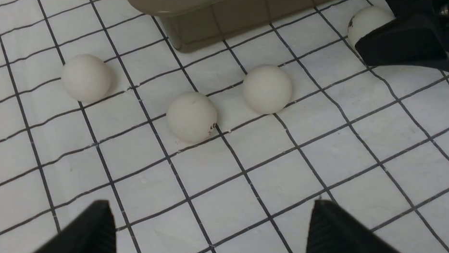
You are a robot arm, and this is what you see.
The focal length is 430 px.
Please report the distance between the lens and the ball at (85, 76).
around 0.360 metres
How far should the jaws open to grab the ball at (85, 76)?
around 0.041 metres
